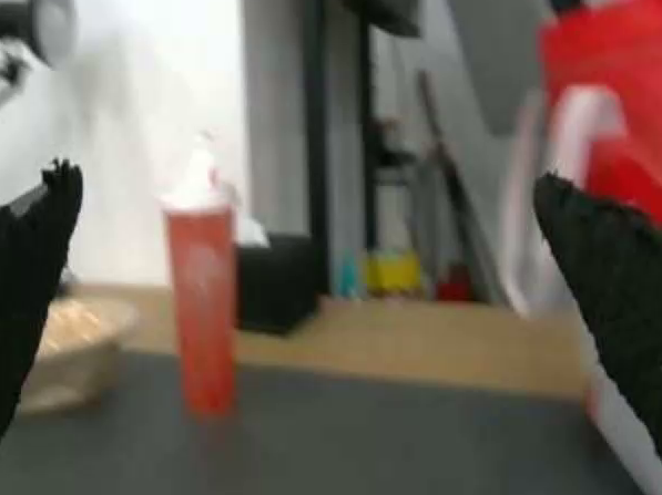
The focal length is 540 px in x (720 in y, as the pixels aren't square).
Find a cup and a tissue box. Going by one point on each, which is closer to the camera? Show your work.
Cup: pixel (200, 234), depth ≈ 56.2 cm
Tissue box: pixel (277, 272), depth ≈ 78.4 cm
Compare the depths: 56.2 < 78.4
Answer: cup
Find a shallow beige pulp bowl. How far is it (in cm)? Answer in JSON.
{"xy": [81, 372], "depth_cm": 60.6}
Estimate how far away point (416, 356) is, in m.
0.693
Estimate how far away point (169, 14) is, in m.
1.051
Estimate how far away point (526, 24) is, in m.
1.764
